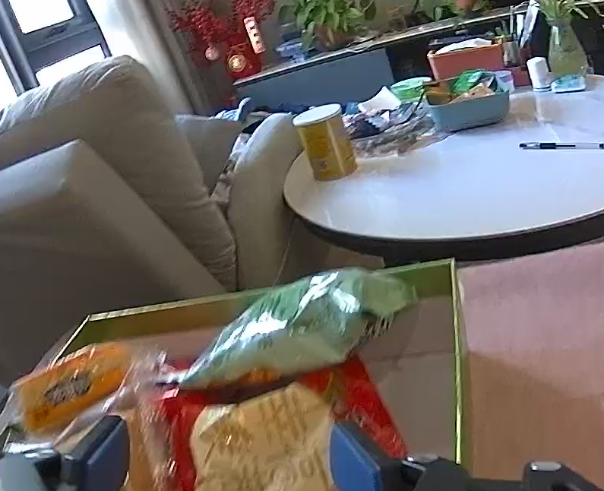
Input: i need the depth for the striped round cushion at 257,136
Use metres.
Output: not in this picture
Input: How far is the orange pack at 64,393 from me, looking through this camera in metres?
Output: about 0.292 m
